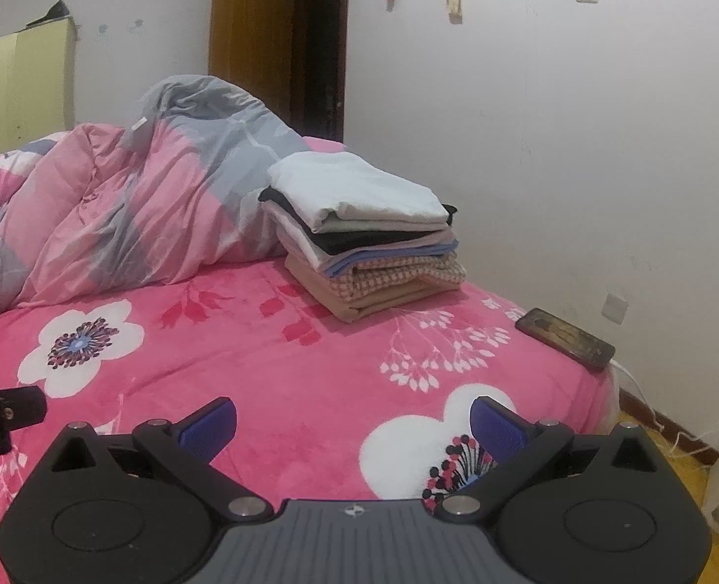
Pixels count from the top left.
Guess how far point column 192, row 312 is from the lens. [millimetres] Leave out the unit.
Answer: 535
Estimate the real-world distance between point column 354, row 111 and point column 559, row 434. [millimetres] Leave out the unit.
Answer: 2068
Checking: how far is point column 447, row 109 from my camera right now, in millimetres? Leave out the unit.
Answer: 1354
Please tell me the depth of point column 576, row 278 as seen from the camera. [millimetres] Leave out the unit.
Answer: 1079
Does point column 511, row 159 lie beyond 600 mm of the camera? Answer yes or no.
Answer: Yes
